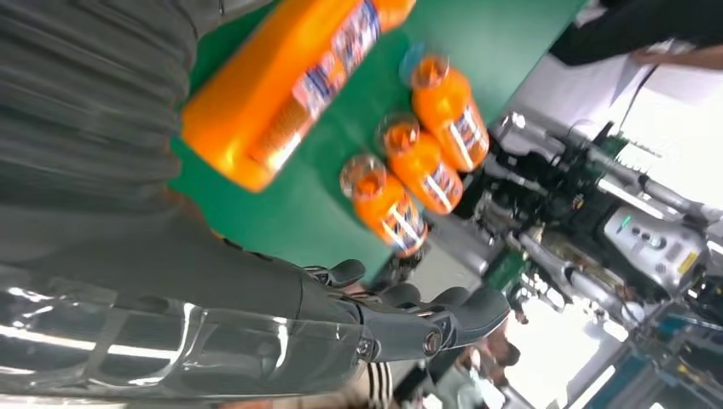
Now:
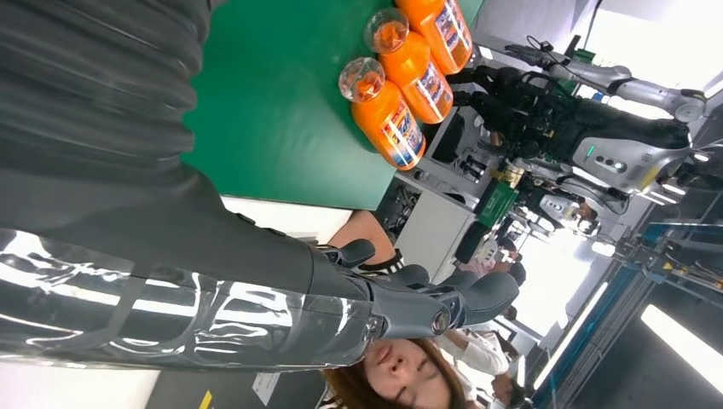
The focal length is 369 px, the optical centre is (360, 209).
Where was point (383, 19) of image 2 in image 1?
[394, 121]
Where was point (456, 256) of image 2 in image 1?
hidden
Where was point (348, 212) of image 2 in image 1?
hidden
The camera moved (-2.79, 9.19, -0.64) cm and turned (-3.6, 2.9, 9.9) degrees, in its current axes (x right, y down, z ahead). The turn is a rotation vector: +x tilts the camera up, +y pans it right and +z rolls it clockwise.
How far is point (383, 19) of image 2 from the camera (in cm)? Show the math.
Same point in image 1: (394, 121)
Lens distortion: small
Corrected for the turn = (394, 121) rotated by (3.6, -2.9, -9.9) degrees = (358, 93)
Disparity in y = 93 - 19 = 74 px
Pixels from centre = 93 - 209 = -116 px
Depth = (focal length * move down - pixels from centre * move ahead) / disparity = (369 * 9.19 - (-116) * (-0.64)) / 74 = (3391.11 - 74.24) / 74 = 3316.87 / 74 = 44.8 cm
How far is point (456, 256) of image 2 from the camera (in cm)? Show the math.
Same point in image 1: hidden, so can't triangulate
Depth: about 163.0 cm
